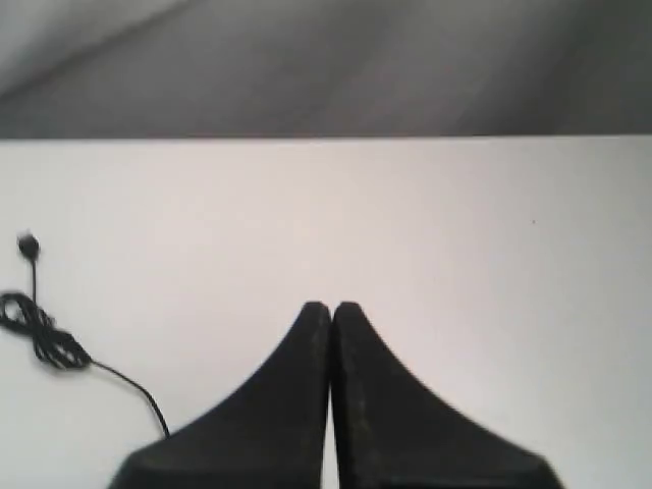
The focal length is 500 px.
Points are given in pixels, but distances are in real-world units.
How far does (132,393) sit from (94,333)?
66 mm

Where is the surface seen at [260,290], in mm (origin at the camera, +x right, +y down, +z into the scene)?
(-55, 56, 425)

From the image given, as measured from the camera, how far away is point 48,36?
2.245 feet

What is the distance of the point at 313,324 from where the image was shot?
0.331 ft

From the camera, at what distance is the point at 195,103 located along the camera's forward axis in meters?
0.779

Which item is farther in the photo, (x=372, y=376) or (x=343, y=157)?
(x=343, y=157)

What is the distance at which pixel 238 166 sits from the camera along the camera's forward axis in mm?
530

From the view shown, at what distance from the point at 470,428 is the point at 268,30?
0.702m

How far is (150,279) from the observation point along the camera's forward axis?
17.14 inches

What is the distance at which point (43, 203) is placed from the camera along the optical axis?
1.647ft

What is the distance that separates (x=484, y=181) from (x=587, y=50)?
1.096 feet

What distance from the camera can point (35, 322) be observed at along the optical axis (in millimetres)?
403

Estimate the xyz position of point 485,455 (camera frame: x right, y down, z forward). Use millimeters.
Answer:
(18, 26, 56)

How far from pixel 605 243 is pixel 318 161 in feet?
0.924

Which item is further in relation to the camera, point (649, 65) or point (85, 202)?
point (649, 65)

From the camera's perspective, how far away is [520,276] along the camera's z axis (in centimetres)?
42.8

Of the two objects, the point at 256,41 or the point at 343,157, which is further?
the point at 256,41

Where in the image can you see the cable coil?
(45,342)
